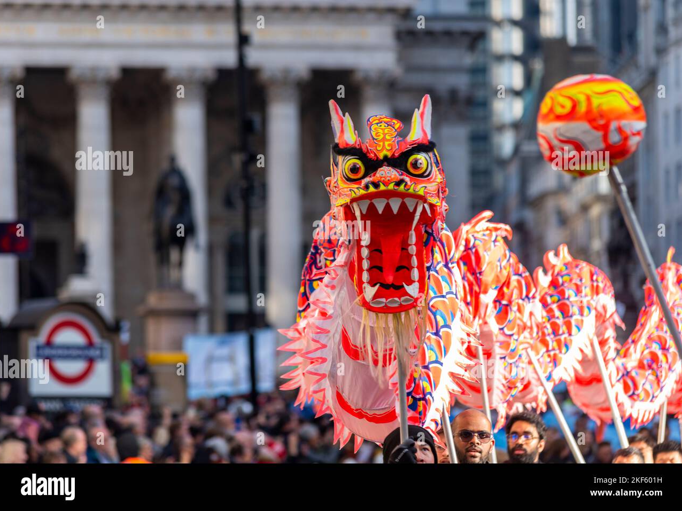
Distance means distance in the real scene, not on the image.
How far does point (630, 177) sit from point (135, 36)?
2632 cm

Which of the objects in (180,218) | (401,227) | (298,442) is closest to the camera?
(401,227)

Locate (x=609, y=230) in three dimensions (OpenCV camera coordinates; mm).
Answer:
(13616, -1276, 76433)

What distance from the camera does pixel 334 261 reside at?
6.17 m

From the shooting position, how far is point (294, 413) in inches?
974

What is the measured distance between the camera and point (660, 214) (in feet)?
209

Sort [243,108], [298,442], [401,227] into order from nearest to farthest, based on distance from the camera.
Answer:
[401,227] → [298,442] → [243,108]

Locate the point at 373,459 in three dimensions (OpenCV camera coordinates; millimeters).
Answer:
(293, 1849, 13625)

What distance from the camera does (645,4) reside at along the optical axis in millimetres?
71120

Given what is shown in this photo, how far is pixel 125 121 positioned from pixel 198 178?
742 centimetres

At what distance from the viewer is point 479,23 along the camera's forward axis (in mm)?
65123

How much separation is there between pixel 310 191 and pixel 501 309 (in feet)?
188

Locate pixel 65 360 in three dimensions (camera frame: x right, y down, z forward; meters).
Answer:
(-3.78, 1.44, 20.66)

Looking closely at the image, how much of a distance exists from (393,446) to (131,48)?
179 ft

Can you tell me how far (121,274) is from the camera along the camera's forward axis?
63285 mm

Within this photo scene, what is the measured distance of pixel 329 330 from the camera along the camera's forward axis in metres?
6.23

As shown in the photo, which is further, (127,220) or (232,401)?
(127,220)

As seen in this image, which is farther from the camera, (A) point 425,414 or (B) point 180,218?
(B) point 180,218

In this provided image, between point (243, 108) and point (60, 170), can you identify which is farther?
point (60, 170)

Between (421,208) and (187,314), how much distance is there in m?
33.2

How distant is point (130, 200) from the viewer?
6372cm

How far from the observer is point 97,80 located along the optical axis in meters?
57.9
